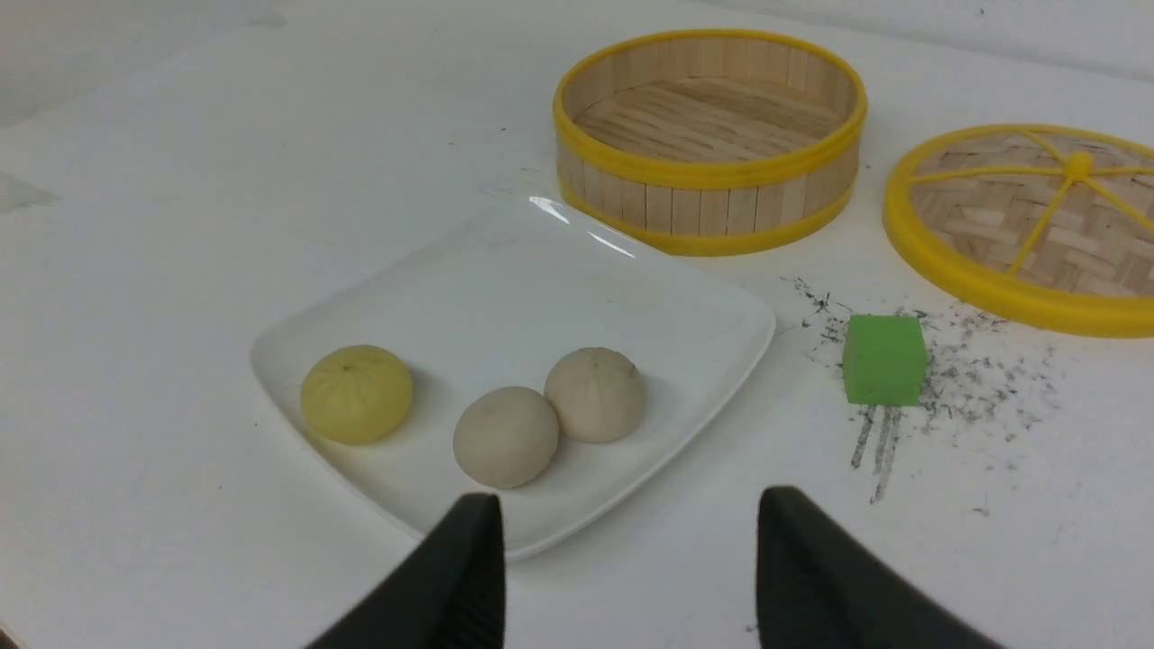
### Can you estimate how far the plate at (535, 285) is from the cube at (883, 354)? [centimetres] No need to be exact. Leave out the unit.
22

### Can the hand, opened 9 cm, get around the cube?
yes

### Camera distance of the basket at (710, 115)? [centimetres] No need to be exact. Leave out the unit.
64

